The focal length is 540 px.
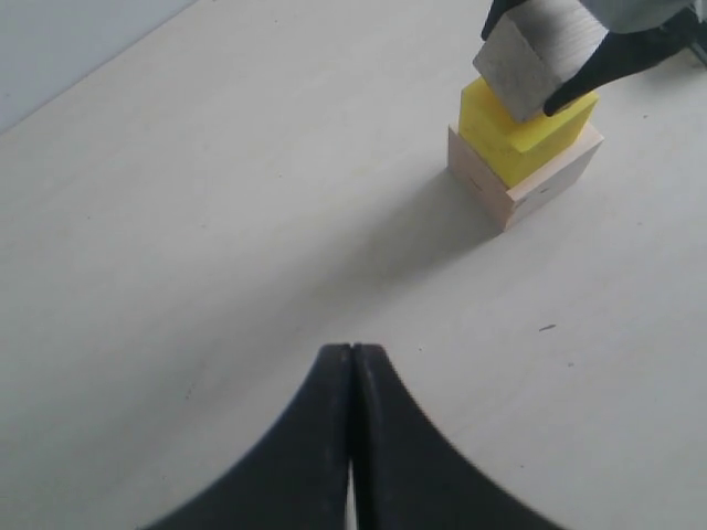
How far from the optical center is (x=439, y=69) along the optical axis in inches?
20.41

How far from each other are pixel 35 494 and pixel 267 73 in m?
0.440

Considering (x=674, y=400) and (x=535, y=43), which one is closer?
(x=535, y=43)

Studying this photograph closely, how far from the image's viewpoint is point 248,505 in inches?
2.41

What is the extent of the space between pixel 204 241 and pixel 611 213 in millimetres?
359

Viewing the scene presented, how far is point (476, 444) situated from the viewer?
0.426 metres

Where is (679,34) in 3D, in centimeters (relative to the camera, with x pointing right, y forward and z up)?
(13.9, 23.1, 8.7)

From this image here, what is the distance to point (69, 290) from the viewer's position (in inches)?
20.64

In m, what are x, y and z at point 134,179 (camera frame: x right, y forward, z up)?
(-0.216, 0.545, 0.061)

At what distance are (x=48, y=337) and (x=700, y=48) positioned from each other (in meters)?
0.642

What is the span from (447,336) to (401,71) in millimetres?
255

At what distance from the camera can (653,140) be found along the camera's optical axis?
1.525 ft

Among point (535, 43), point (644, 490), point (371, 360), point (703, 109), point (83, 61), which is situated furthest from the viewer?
point (83, 61)

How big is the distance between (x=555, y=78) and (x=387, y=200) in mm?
235

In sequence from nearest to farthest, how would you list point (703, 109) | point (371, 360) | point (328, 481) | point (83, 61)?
point (328, 481), point (371, 360), point (703, 109), point (83, 61)

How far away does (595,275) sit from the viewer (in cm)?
44.4

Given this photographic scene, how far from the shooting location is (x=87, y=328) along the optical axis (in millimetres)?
510

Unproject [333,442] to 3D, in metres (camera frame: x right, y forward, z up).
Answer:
(-0.003, 0.078, -0.029)

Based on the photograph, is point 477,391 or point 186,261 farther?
point 186,261

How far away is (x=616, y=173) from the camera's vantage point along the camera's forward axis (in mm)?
463

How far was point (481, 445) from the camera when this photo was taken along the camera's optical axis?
16.73 inches

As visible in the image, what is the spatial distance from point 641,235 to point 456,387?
194mm

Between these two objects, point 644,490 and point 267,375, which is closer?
point 644,490
